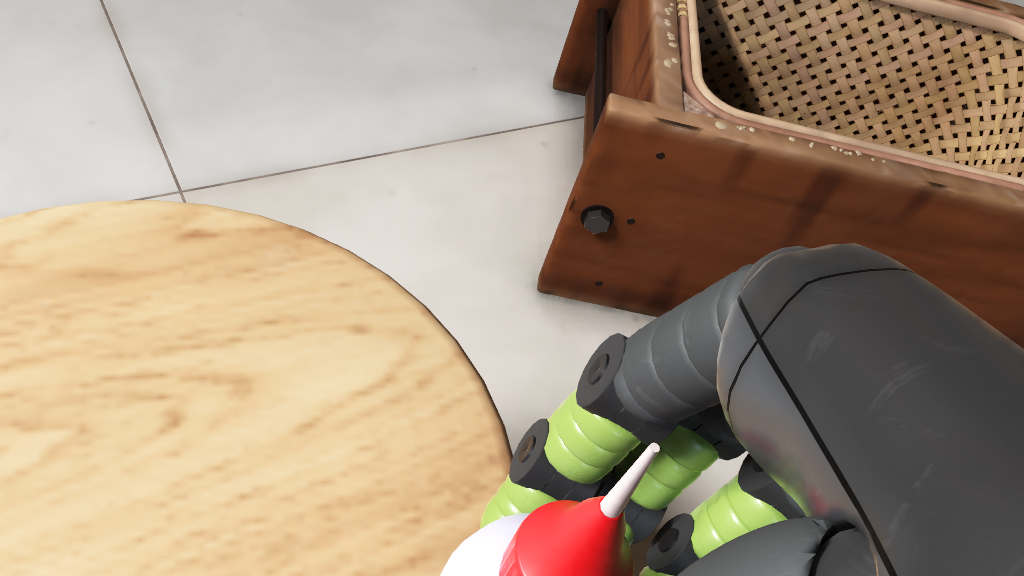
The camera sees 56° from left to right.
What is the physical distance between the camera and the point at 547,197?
868 mm

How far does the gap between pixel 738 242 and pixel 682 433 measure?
1.842ft

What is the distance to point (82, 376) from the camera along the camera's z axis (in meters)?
0.326

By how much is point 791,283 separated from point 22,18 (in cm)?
90.4

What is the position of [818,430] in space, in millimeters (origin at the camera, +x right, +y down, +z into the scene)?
(34, 16, 106)

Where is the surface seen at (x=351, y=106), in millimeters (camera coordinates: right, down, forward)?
(-147, -167, 885)

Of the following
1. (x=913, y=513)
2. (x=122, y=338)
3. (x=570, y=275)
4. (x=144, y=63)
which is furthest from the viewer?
(x=144, y=63)

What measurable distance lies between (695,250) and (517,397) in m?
0.177

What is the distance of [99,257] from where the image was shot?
0.356 m

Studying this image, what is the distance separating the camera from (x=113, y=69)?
2.773 feet

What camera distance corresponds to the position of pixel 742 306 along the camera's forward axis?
135 mm

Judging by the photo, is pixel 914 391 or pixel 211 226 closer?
pixel 914 391

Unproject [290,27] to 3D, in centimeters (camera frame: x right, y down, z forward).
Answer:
(-21.5, -25.3, 93.7)

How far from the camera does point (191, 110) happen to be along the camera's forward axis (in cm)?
83.5

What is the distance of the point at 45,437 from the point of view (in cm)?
31.0

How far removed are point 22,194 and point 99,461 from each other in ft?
1.667

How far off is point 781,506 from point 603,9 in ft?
2.515

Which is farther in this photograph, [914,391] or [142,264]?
[142,264]

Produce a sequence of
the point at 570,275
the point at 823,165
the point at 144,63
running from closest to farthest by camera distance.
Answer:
the point at 823,165, the point at 570,275, the point at 144,63

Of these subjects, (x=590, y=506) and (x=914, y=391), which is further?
(x=590, y=506)

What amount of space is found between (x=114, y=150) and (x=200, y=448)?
0.542 m

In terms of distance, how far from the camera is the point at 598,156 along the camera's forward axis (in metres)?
0.676

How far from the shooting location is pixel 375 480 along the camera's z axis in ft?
1.069
